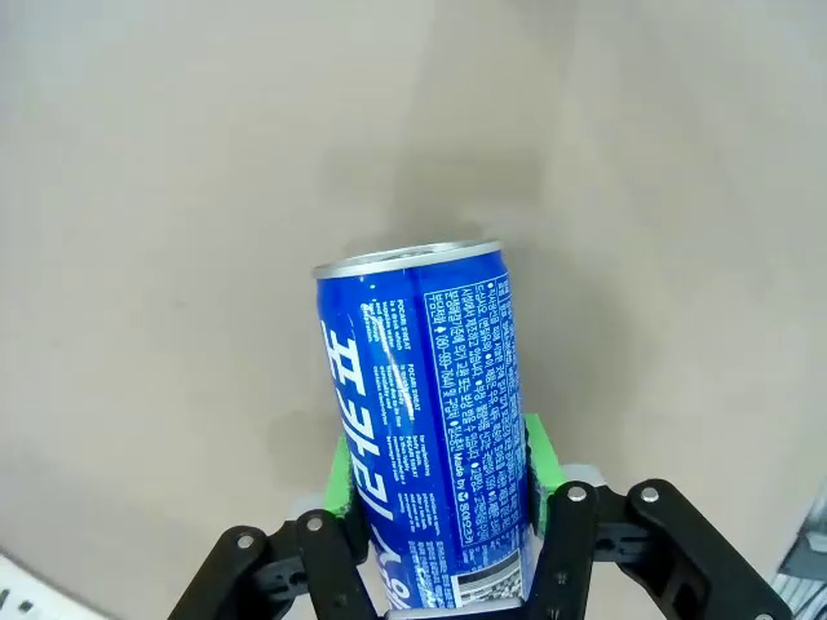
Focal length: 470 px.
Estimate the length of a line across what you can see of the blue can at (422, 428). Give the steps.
Real span: about 4.3 cm
Edges: (348, 439), (521, 414)
Span in the image = sqrt((521 - 348)^2 + (439 - 414)^2) = 175 px
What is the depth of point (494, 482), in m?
0.107
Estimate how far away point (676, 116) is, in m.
0.158
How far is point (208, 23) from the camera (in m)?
0.156
